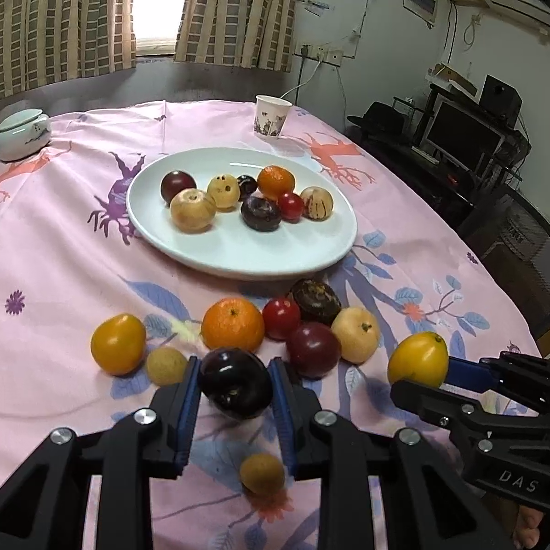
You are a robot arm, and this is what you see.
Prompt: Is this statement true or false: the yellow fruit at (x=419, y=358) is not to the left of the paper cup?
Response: True

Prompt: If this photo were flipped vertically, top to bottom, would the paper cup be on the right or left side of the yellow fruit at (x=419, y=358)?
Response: Left

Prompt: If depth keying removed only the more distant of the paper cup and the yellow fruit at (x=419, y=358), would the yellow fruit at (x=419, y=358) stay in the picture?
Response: Yes

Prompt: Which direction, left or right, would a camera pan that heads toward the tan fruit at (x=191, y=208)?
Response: Left

